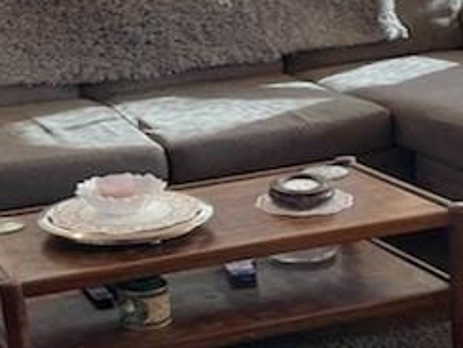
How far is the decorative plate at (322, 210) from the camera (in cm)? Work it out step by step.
Endpoints: (255, 206), (354, 201)
Actual size: about 22.6 cm
Size in pixels = sqrt((354 - 255)^2 + (206 - 201)^2) = 99 px
Focal length: about 870 px
Distance from the camera = focal length * actual size / size in pixels = 870 * 22.6 / 99 = 198.6 cm
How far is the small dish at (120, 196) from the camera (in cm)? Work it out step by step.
Endpoints: (76, 198), (166, 189)
Actual size: about 20.6 cm
Size in pixels = sqrt((166 - 76)^2 + (198 - 189)^2) = 90 px
Distance from the camera = focal length * actual size / size in pixels = 870 * 20.6 / 90 = 199.1 cm
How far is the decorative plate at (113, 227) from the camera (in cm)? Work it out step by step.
Endpoints: (38, 225), (213, 214)
Actual size: about 38.3 cm
Size in pixels = sqrt((213 - 38)^2 + (225 - 214)^2) = 175 px
Distance from the camera = focal length * actual size / size in pixels = 870 * 38.3 / 175 = 190.4 cm
